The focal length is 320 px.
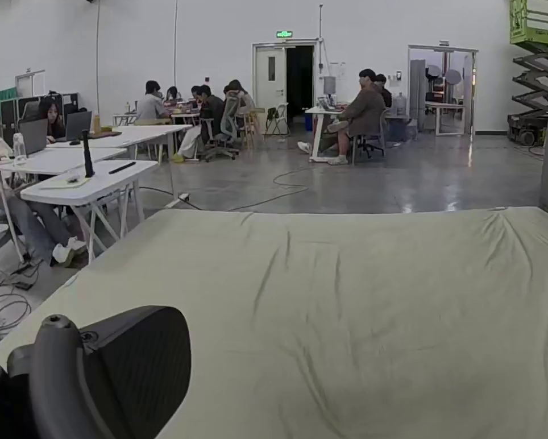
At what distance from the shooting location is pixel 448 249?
1.069m

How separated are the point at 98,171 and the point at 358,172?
321.7cm

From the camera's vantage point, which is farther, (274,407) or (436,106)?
(436,106)

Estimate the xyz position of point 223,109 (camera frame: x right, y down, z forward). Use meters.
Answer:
(-0.810, -1.604, 4.712)

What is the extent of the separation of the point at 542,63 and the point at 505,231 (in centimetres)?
672.7

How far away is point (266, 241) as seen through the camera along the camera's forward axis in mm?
1296

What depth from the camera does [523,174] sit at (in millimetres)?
3315

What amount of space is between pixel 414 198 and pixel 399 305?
242.7 centimetres

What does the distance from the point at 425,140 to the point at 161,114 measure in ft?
16.241

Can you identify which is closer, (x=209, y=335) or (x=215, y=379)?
(x=215, y=379)

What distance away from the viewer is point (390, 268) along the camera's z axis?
1021 millimetres

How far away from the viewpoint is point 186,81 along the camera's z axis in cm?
707.9

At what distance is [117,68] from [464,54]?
28.177ft

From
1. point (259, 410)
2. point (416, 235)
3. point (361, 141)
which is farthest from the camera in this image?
point (361, 141)

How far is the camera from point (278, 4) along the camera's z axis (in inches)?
237.51

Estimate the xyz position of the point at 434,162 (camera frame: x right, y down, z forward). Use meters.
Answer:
(2.319, -0.782, 4.243)

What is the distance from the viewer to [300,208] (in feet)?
9.658

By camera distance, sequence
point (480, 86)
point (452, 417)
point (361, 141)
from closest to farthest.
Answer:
point (452, 417) → point (361, 141) → point (480, 86)

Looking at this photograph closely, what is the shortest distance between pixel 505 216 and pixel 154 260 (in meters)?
1.508

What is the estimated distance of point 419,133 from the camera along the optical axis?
6598 mm

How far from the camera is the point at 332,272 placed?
104.8 centimetres

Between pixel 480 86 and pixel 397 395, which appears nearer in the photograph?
pixel 397 395

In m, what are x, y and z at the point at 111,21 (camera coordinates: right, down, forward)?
(-4.590, -4.619, 6.830)
